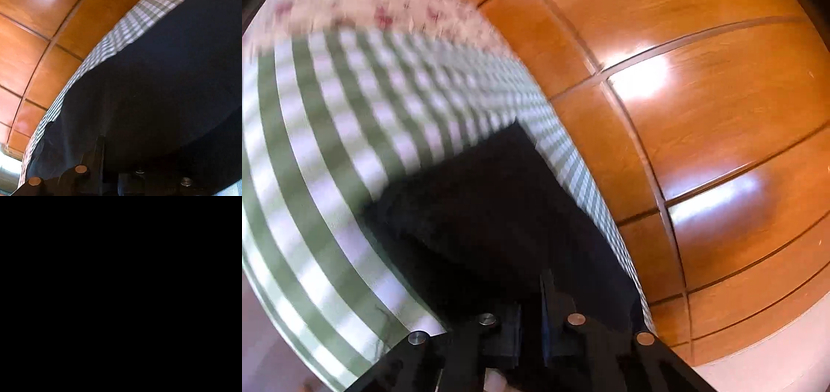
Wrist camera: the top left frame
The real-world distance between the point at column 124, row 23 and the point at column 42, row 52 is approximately thirty-six centimetres.
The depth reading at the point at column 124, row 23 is thirty-seven centimetres.
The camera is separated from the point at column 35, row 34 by forty-seven centimetres.
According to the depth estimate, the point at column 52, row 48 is fifty-three centimetres from the camera.
